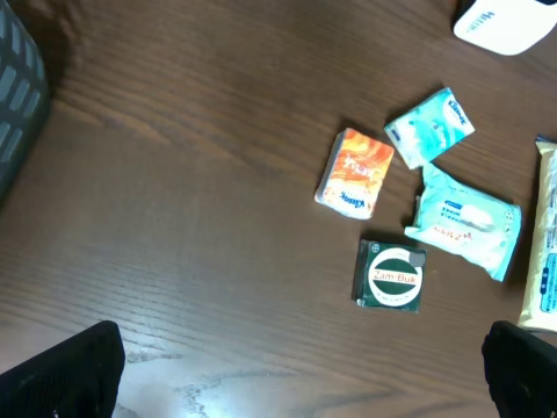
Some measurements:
### How far is it from the fingertips to the teal wipes pouch seen at (468, 224)? A rough figure will do.
13 in

### Is the gap between the fingertips and the small teal pack seen at (425, 132) smaller than 30 in? Reply YES or NO.
YES

### How far forward, along the gripper's axis, is the orange packet from the tips of the jaws? A rough figure will do.
10 in

### Tell me the sideways offset of the orange packet relative to the end effector. A rough figure will do.
Right by 2 in

